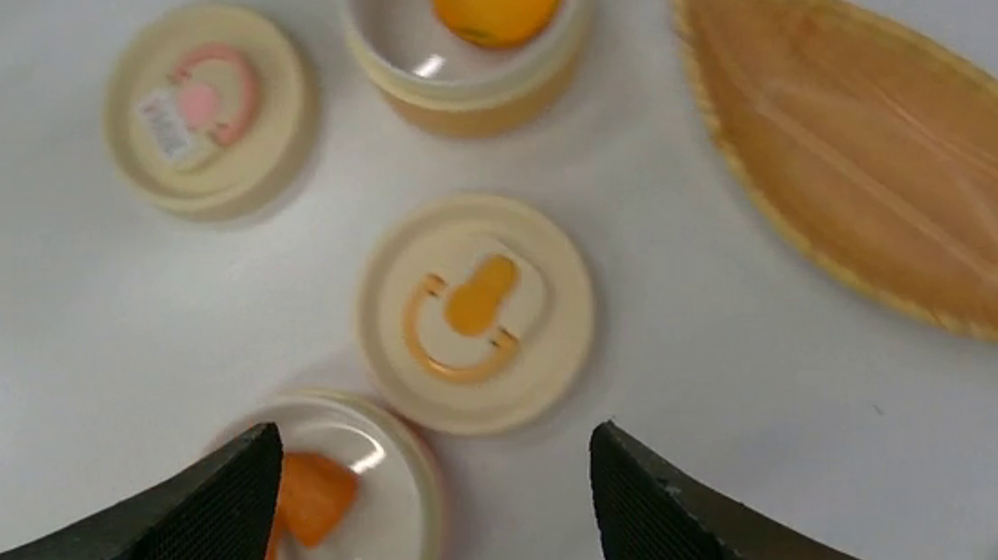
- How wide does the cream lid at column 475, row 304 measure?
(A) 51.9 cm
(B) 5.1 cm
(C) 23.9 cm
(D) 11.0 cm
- (D) 11.0 cm
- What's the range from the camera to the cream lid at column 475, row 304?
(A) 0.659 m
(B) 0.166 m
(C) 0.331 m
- (C) 0.331 m
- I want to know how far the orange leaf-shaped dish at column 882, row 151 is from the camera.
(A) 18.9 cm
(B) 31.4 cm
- (B) 31.4 cm
